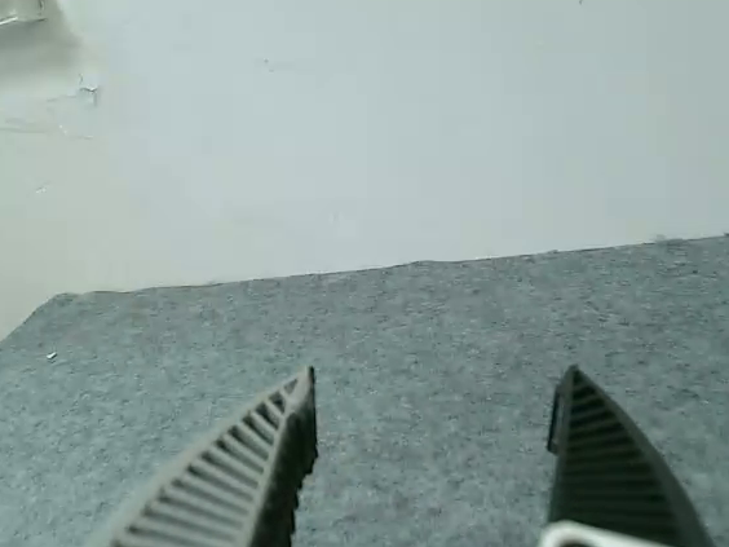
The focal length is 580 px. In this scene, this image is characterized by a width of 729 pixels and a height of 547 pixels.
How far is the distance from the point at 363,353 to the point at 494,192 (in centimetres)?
17.5

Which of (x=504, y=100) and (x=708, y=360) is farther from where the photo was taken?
(x=504, y=100)

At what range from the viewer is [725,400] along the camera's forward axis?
0.299 meters

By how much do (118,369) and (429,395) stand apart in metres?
0.230

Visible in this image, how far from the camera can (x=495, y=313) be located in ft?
1.310

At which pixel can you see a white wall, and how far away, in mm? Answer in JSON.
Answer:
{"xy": [378, 114], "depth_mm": 456}

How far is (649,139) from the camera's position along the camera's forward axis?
417 millimetres

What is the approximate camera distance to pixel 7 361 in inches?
18.03

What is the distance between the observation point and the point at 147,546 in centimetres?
7.9

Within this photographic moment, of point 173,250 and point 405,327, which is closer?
point 405,327

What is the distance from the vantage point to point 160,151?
0.520 meters

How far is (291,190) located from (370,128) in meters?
0.091

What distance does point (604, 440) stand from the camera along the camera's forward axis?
0.098 meters

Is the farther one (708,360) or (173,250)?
(173,250)

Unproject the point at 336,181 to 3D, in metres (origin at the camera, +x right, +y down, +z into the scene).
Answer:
(-0.023, -0.077, 0.491)

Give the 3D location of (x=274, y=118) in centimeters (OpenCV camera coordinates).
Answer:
(-7.3, -12.6, 47.9)

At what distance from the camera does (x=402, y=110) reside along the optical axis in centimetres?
45.0

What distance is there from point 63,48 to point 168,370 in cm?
29.4
